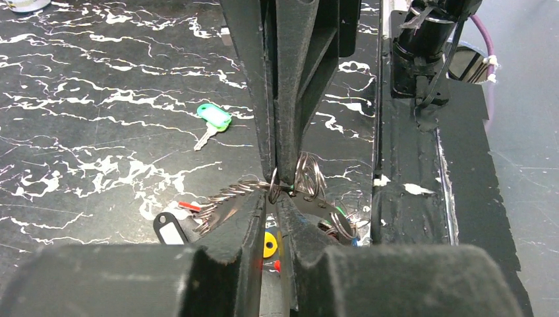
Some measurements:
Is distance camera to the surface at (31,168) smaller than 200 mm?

no

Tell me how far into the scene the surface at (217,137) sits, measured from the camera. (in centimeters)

31.9 cm

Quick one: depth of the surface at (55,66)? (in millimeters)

387 mm

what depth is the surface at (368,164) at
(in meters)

0.301 m

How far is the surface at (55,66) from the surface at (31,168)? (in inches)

6.8 in

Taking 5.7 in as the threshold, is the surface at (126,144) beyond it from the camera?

yes

